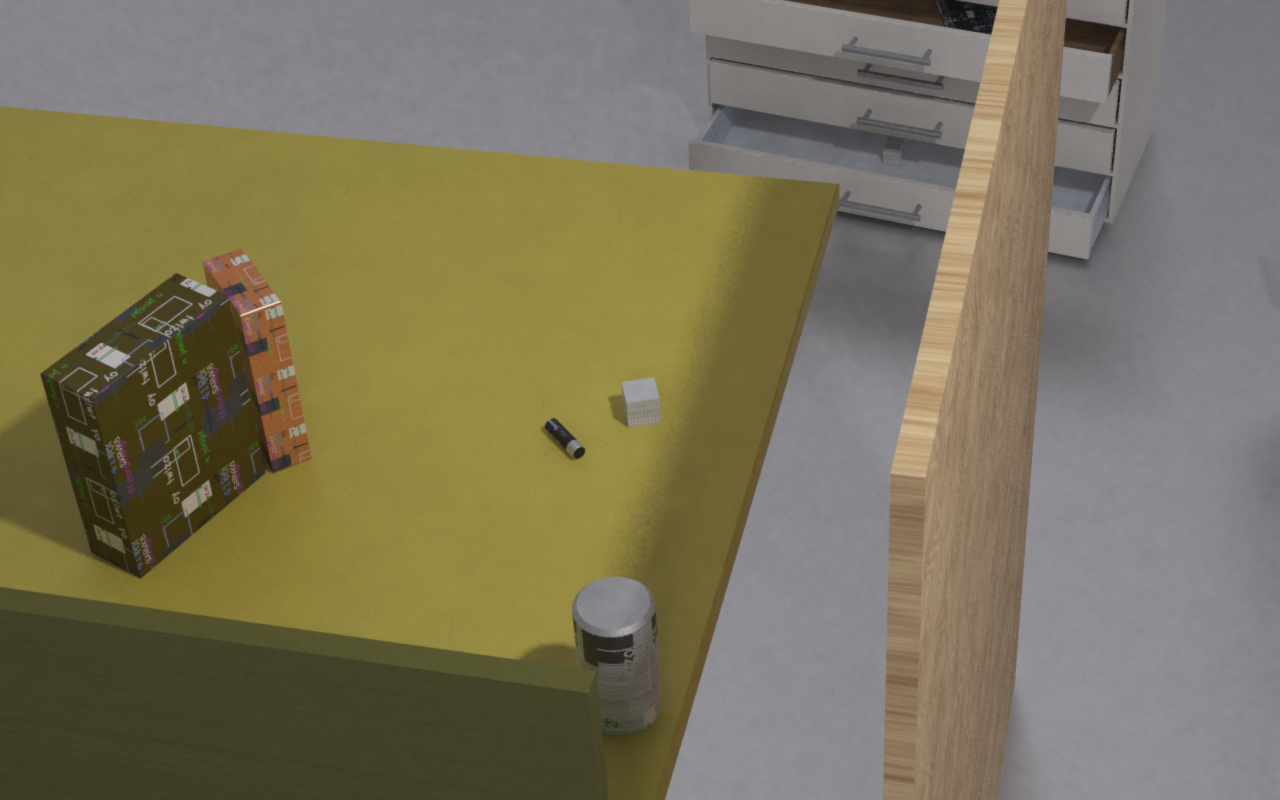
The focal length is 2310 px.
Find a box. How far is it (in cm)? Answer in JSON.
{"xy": [155, 423], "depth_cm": 198.3}
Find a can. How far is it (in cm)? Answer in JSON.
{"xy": [620, 651], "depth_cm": 180.5}
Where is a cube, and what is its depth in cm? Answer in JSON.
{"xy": [641, 402], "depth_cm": 214.4}
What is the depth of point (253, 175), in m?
2.513
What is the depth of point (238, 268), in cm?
207.0
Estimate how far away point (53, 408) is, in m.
1.956
